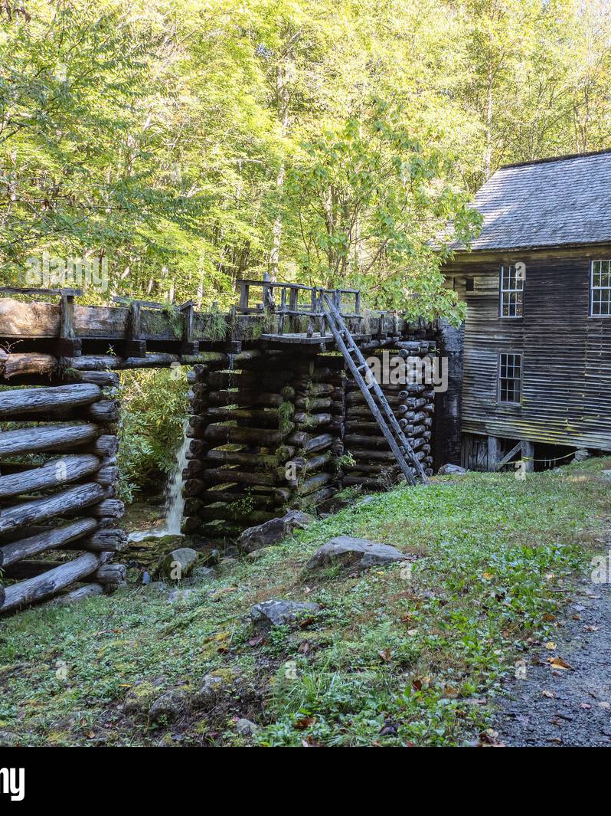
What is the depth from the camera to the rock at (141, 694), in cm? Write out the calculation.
Edge pixels: (126, 692), (162, 692)
Physical span across the view ≈ 28.4 cm
Span in pixels = 162 - 126 = 36 px
Focal length ≈ 710 px
Depth = focal length × physical span / span in pixels = 710 × 28.4 / 36 = 560.1 cm
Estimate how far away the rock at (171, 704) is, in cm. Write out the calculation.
Edge pixels: (151, 722), (187, 691)
Physical span across the view ≈ 36.1 cm
Span in pixels = √((187 - 151)² + (722 - 691)²) = 48 px
Depth = focal length × physical span / span in pixels = 710 × 36.1 / 48 = 534.0 cm
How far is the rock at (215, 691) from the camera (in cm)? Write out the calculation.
Edge pixels: (223, 669), (200, 708)
Physical span across the view ≈ 35.1 cm
Span in pixels = √((223 - 200)² + (708 - 669)²) = 45 px
Depth = focal length × physical span / span in pixels = 710 × 35.1 / 45 = 553.8 cm
